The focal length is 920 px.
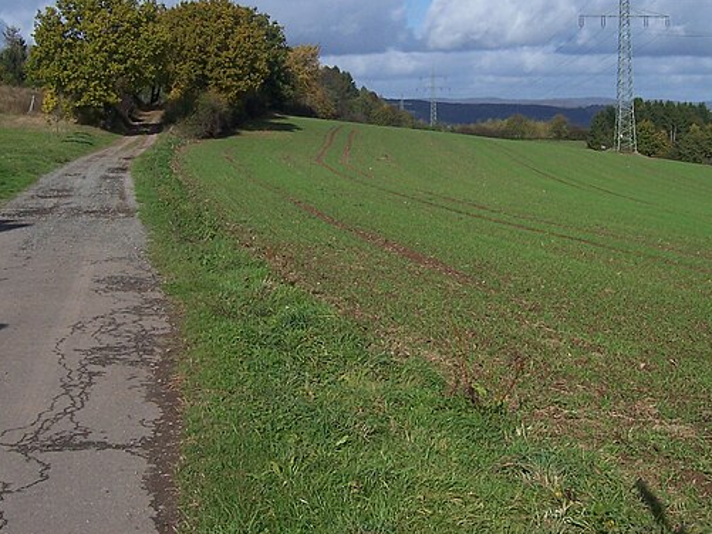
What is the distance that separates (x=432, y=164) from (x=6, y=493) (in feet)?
171

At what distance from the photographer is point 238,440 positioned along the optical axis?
6.56 m

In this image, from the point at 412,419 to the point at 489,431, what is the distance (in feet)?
1.91

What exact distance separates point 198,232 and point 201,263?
12.3ft

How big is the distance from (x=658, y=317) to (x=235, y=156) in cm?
3896

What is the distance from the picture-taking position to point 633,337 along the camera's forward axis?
11216 mm

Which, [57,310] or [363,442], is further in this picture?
[57,310]

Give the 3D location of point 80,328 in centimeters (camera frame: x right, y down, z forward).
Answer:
(-310, 69, 1051)

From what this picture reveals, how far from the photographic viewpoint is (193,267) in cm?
1426

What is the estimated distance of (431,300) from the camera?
1309 centimetres

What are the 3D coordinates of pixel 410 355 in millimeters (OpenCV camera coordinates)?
(550, 897, 9360)

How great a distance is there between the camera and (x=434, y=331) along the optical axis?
35.7 ft

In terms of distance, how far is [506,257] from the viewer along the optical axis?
18584 millimetres

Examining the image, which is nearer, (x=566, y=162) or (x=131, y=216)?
(x=131, y=216)

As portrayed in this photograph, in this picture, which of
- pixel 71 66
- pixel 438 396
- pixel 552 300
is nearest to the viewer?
pixel 438 396

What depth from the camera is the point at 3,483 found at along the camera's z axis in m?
5.95

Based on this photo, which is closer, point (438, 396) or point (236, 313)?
point (438, 396)

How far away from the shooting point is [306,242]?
19.2 metres

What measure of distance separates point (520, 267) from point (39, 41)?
52.0 m

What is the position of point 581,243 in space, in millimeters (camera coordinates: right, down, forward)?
(5630, -585, 22723)

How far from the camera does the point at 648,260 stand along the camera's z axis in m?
20.0

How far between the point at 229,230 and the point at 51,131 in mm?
42505

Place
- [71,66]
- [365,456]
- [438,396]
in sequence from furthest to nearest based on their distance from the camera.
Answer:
[71,66] → [438,396] → [365,456]
